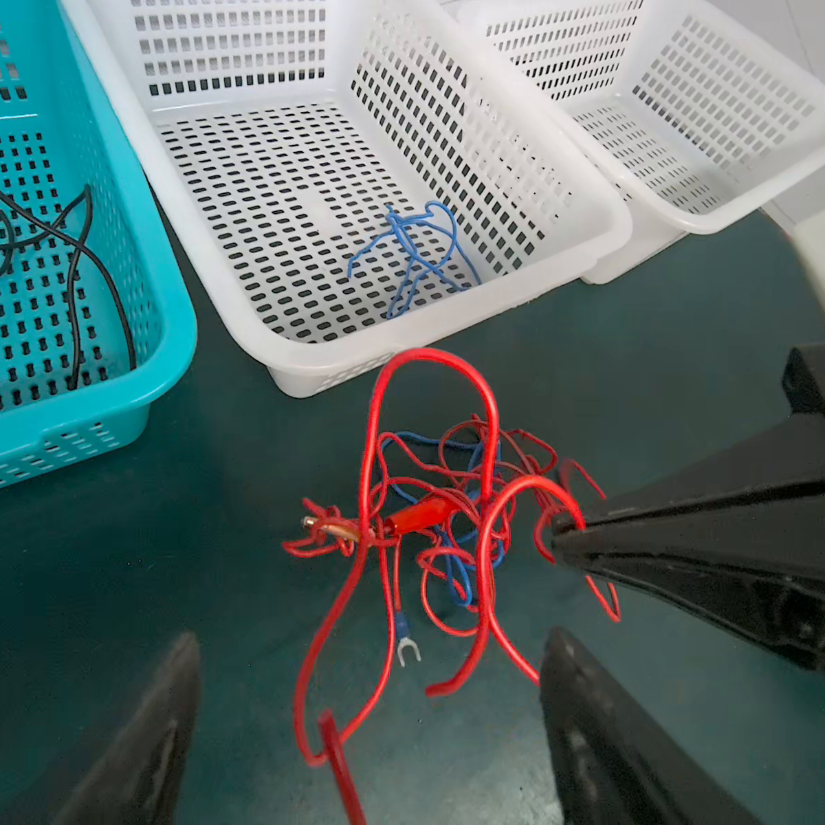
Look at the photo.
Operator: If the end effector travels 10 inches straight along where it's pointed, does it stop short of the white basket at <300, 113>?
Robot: Yes.
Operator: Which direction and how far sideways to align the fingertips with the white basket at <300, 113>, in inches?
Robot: left: 2.2
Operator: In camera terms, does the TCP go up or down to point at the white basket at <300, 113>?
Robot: up
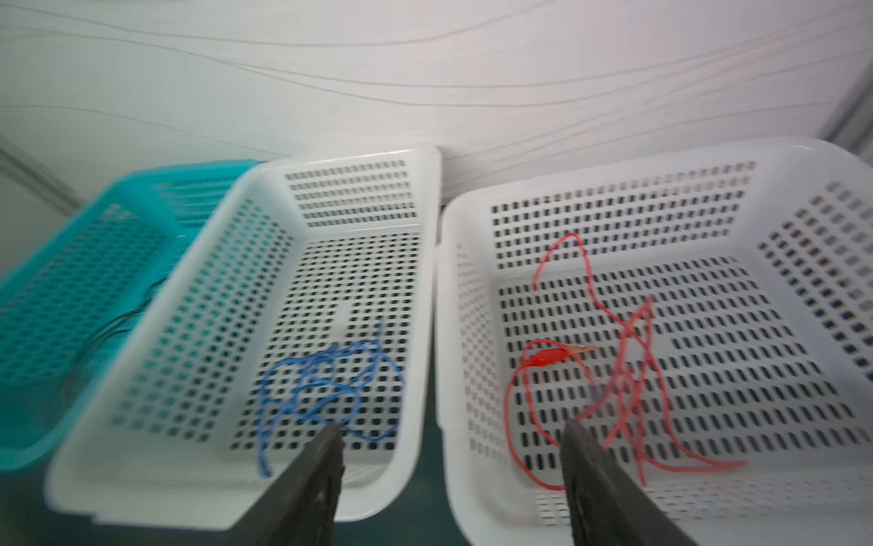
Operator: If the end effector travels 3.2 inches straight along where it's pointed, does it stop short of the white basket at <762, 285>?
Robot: Yes.
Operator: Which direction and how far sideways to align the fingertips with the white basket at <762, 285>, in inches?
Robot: right: 12.1
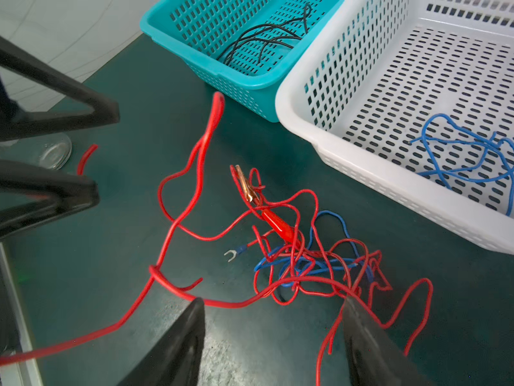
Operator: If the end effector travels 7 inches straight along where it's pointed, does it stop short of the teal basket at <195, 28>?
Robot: Yes.
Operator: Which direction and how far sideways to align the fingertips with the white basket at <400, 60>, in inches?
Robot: right: 7.3
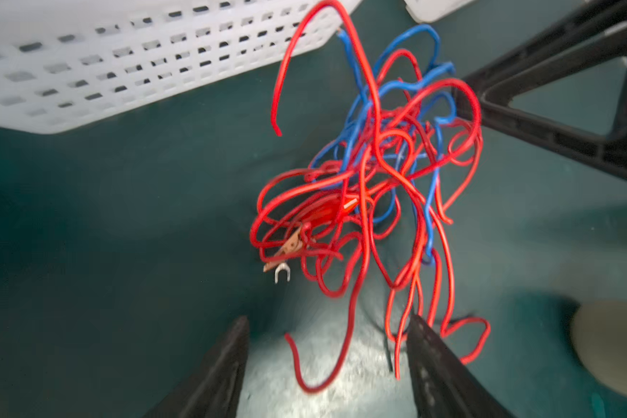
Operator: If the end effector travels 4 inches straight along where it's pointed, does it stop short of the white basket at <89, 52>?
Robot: No.
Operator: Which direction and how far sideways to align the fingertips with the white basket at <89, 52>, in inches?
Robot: left: 3.5
